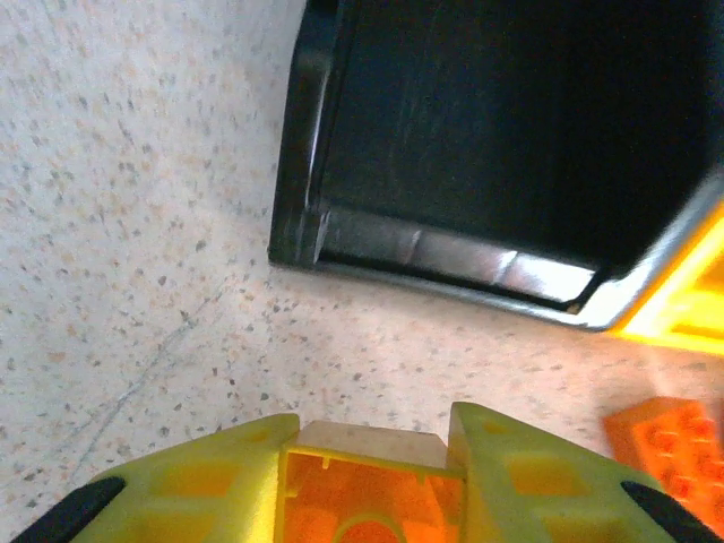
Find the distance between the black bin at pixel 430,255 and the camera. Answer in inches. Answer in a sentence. From where the picture was taken, the black bin at pixel 430,255 is about 5.6 inches away.
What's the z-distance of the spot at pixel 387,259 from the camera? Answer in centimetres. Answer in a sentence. From the lens, the spot at pixel 387,259 is about 14.3 centimetres away.
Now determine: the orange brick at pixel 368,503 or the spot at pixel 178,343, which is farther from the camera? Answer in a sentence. Of the orange brick at pixel 368,503 and the spot at pixel 178,343, the more distant from the viewpoint is the spot at pixel 178,343.
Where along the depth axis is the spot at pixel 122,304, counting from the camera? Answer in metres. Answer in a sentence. Relative to the camera, the spot at pixel 122,304 sits at a depth of 0.159 metres.
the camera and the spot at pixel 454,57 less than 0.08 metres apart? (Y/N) N.
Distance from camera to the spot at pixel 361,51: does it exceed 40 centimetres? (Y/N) N.
